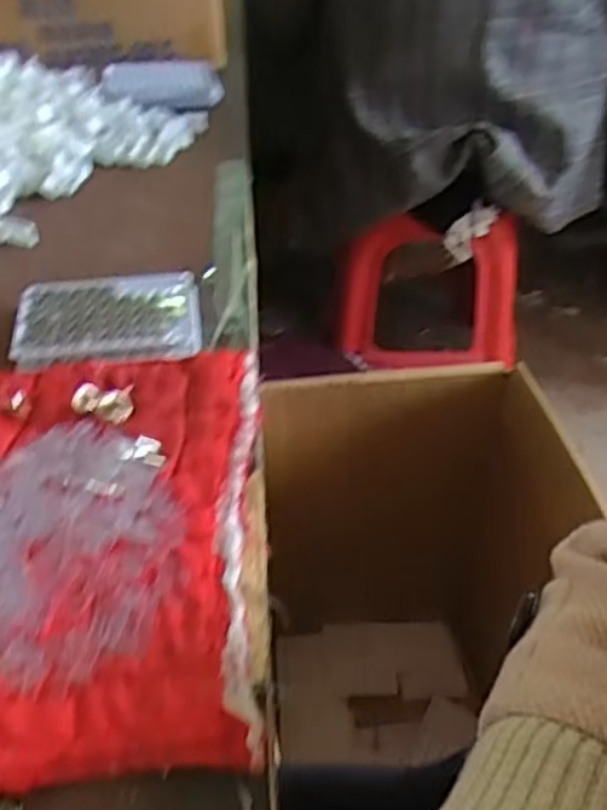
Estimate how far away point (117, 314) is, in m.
0.599
